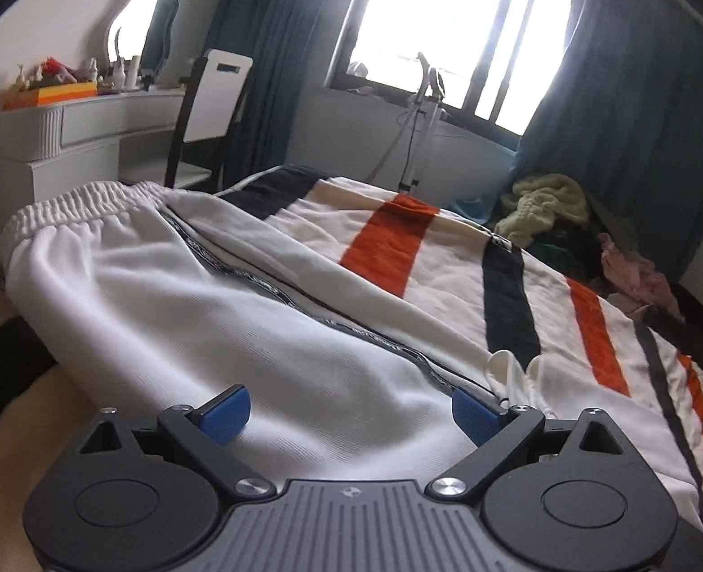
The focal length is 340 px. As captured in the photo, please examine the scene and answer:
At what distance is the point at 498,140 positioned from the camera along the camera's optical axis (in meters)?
1.53

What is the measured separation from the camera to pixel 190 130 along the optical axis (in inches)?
40.07

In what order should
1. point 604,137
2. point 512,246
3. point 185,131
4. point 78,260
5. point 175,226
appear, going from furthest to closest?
point 604,137 → point 185,131 → point 512,246 → point 175,226 → point 78,260

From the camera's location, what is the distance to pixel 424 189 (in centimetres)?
165.1

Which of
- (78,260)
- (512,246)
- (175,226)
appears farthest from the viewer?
(512,246)

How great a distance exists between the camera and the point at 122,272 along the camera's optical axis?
191mm

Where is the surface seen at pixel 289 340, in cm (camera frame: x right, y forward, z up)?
(-3.9, 20.3, -3.3)

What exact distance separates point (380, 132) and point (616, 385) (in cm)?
158.8

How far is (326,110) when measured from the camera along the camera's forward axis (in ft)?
5.35

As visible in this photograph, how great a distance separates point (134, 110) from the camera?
2.814 feet

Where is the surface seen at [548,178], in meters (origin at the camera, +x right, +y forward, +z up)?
(0.907, 1.307, 0.514)

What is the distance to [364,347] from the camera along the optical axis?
0.757ft

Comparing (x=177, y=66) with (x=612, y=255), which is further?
(x=177, y=66)

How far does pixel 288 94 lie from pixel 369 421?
1778 millimetres

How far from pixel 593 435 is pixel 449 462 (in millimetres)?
107

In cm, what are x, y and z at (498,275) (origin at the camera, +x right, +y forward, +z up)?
(25.7, 54.7, 2.1)

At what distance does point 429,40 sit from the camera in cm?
144.0

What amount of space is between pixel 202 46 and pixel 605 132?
2.23 meters

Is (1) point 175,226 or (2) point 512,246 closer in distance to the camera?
(1) point 175,226

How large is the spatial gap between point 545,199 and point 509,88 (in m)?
0.71

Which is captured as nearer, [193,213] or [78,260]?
[78,260]

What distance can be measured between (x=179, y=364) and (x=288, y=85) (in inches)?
69.12

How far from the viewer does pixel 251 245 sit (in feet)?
0.93
